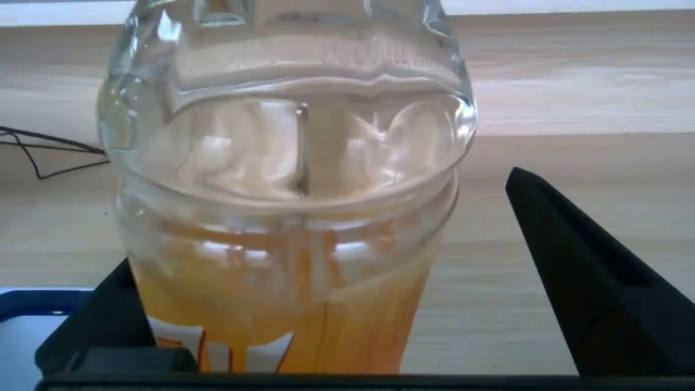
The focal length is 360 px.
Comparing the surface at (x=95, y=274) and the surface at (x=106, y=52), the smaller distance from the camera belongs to the surface at (x=95, y=274).
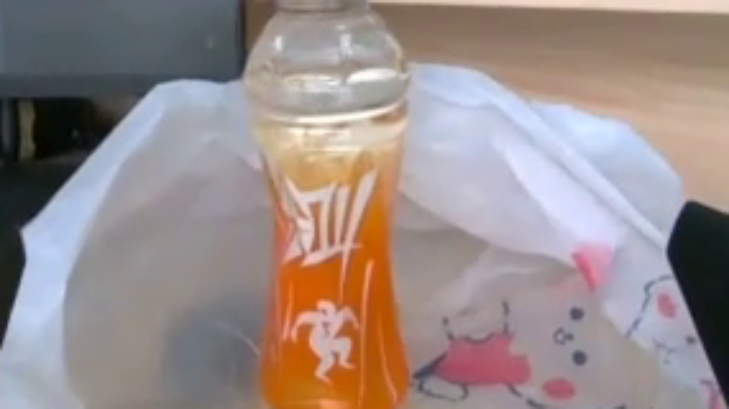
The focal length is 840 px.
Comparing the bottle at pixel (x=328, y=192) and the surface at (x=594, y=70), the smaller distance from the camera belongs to the bottle at pixel (x=328, y=192).
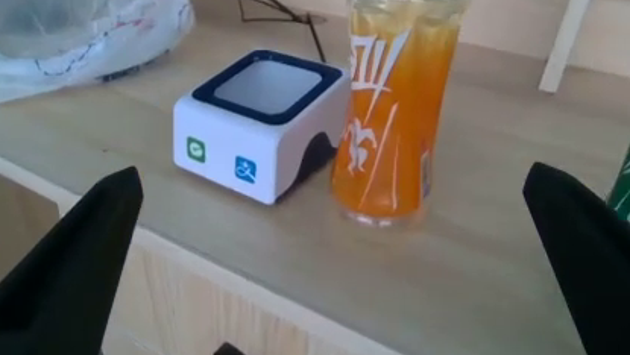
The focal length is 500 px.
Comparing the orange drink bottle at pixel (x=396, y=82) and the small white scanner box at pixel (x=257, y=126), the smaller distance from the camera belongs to the orange drink bottle.
